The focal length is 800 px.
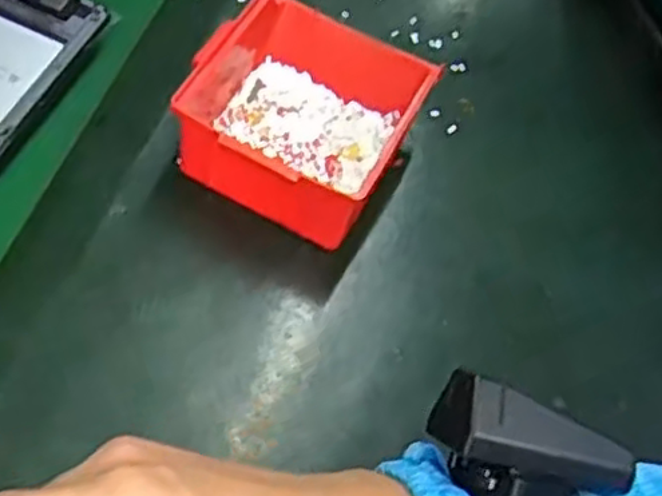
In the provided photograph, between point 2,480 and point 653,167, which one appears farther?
point 653,167

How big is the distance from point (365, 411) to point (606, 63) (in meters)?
0.327

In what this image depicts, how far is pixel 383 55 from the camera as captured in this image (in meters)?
0.519

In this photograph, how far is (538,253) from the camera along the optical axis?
52.0cm

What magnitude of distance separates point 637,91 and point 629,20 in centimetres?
5.2

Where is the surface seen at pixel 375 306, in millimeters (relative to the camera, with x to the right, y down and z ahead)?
(25, 35, 472)

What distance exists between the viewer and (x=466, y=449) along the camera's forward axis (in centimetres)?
28.8

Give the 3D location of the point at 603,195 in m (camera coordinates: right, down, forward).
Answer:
(0.175, -0.033, 0.551)

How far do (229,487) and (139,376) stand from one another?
6.94 inches

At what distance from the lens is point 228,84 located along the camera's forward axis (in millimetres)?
523

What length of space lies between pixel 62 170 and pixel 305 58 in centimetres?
17.5

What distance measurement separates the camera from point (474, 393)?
0.293m

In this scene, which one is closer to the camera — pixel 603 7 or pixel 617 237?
pixel 617 237

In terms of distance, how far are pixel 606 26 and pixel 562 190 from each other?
0.145 meters

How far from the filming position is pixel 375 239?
0.498 m

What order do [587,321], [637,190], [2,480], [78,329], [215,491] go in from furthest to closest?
[637,190]
[587,321]
[78,329]
[2,480]
[215,491]

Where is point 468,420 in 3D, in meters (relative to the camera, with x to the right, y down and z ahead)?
(0.048, 0.062, 0.291)

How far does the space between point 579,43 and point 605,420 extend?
298 mm

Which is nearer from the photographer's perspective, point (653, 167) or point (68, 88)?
point (68, 88)

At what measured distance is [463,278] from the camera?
19.72 inches

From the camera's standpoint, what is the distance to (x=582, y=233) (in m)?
0.538

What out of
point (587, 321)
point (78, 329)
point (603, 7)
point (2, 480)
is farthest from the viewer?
point (603, 7)

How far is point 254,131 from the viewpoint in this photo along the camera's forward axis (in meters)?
0.511
